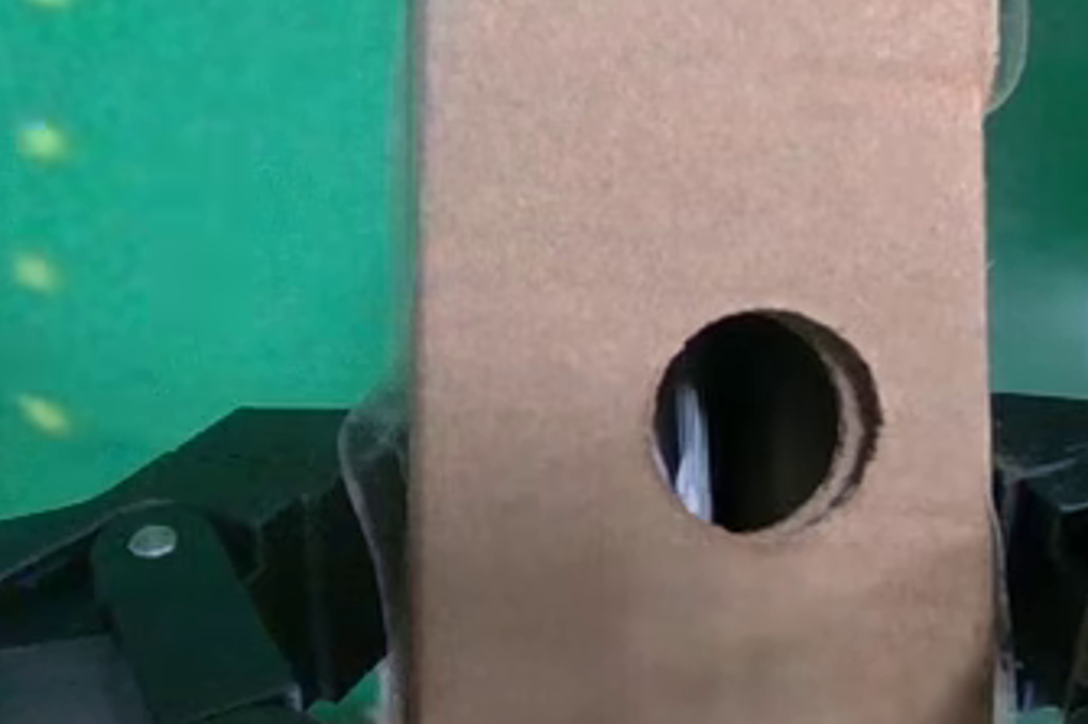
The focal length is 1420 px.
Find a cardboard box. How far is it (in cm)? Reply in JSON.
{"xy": [699, 693], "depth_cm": 12.0}
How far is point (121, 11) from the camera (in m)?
0.529
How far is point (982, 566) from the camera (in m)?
0.124
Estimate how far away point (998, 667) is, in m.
0.125
